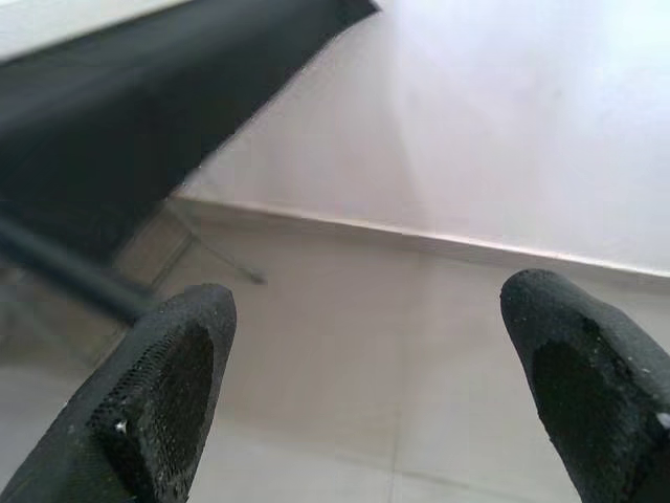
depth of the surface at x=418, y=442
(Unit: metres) It's 0.824 metres away.
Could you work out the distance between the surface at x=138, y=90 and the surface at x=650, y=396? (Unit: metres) I'd say 0.391 metres.
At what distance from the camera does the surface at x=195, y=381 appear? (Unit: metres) Roughly 0.078 metres from the viewpoint.
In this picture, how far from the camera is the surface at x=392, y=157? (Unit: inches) That's 38.7 inches.
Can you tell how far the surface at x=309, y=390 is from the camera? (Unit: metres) It's 0.871 metres away.
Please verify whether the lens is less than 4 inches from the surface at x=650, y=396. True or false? True.
